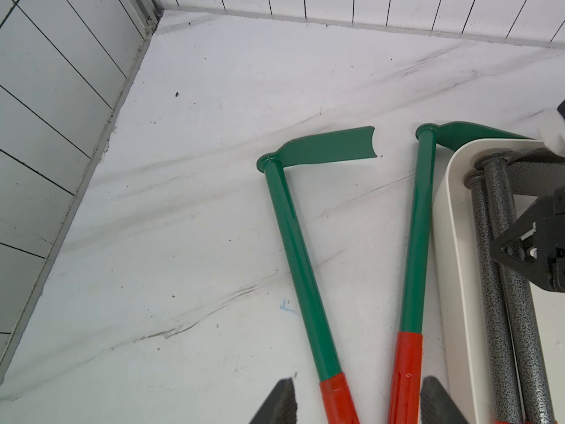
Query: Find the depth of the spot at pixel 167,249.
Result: The spot at pixel 167,249 sits about 33.7cm away.
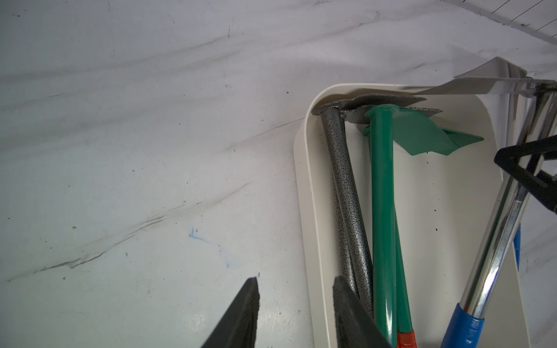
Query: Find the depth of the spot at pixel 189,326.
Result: The spot at pixel 189,326 sits about 21.8cm away.
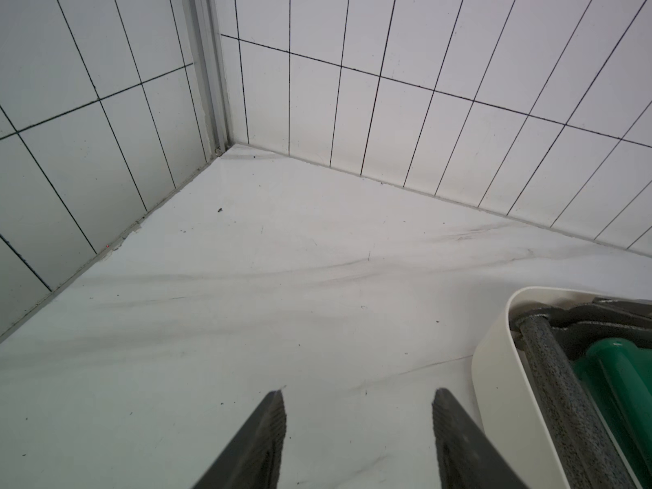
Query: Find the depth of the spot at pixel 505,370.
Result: The spot at pixel 505,370 sits about 18.8cm away.
